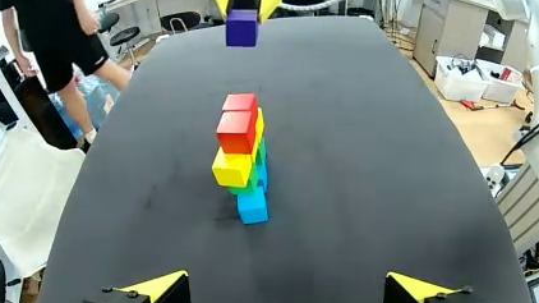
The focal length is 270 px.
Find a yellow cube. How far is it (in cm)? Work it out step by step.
Position in the image: (231, 166)
Edge pixels: (212, 164), (249, 174)
Apparent size = √((249 − 212)² + (174 − 164)²) = 38 px
Real size ≈ 3.8 cm
Depth = focal length × real size / apparent size = 270 × 3.8 / 38 = 27.0 cm
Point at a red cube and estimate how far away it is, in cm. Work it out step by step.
Position in the image: (238, 124)
Edge pixels: (237, 111), (237, 152)
Apparent size = 152 − 111 = 41 px
Real size ≈ 4.0 cm
Depth = focal length × real size / apparent size = 270 × 4.0 / 41 = 26.3 cm
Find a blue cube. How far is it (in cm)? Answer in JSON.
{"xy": [252, 205], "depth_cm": 29.6}
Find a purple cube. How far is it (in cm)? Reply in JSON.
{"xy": [240, 24], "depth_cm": 22.3}
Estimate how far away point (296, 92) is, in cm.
47.3
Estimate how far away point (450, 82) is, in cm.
155.9
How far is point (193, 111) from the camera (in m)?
0.460
